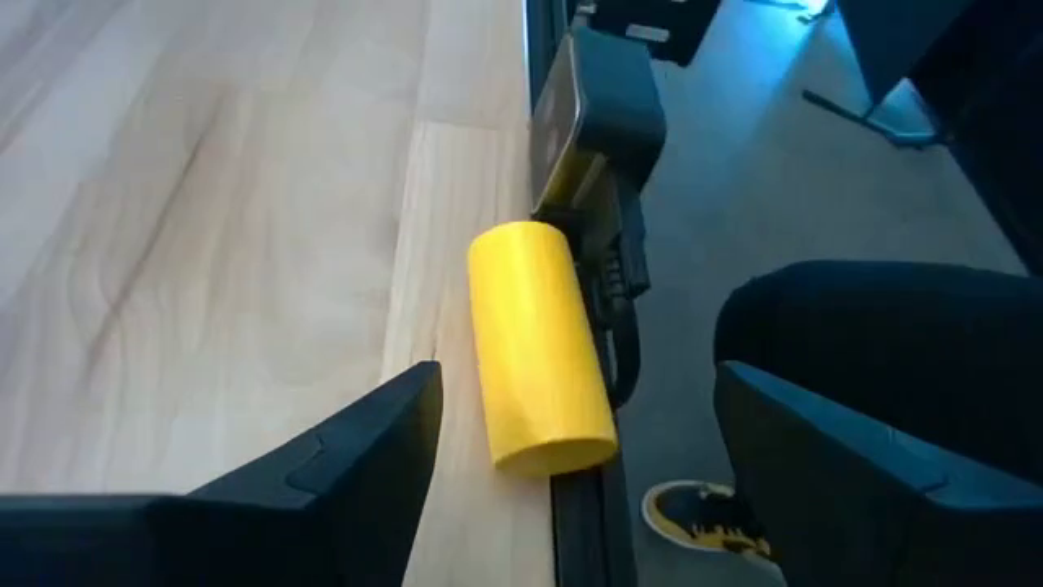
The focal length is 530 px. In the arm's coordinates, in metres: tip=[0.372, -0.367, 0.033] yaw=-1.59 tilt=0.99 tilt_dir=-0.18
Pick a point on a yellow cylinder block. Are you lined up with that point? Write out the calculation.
Yellow cylinder block: at (538, 349)
Going straight down, the gripper lands at: (563, 405)
Gap right in the image ~ -0.006 m
Gap up in the image ~ 0.013 m
Image right, in the arm's axes = (cos(yaw), sin(yaw)) = (cos(-1.59), sin(-1.59)) = (-0.019, -1.000)
Image up, in the arm's axes = (-sin(yaw), cos(yaw)) = (1.000, -0.019)
Move = gap right * image right + gap up * image up = -0.006 * (-0.019, -1.000) + 0.013 * (1.000, -0.019) = (0.013, 0.006) m
New position = tip + move = (0.372, -0.367) + (0.013, 0.006) = (0.385, -0.361) m
Length of the move = sqrt(0.013**2 + 0.006**2) = 0.014 m
Lined up (within 0.02 m)? 0.014 < 0.02, so yes
